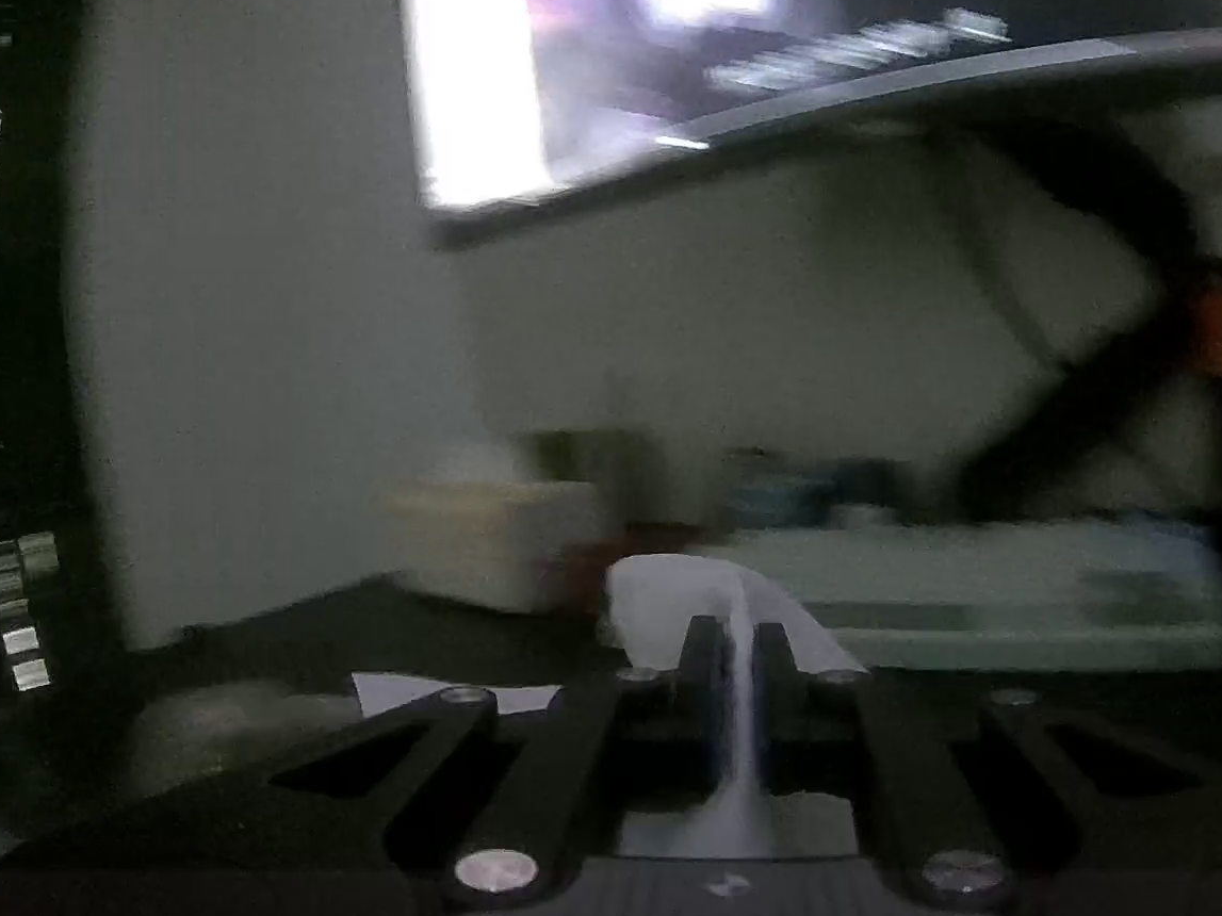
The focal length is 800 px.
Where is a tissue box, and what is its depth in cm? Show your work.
Location: (471, 542)
Endpoints: (495, 483), (495, 608)
Span in the image = 608 - 483 = 125 px
Physical span ≈ 8.6 cm
Distance = focal length * physical span / span in the image = 800 * 8.6 / 125 = 55.0 cm
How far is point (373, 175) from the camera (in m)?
0.90
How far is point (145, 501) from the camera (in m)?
1.05
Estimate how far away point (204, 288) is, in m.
1.14
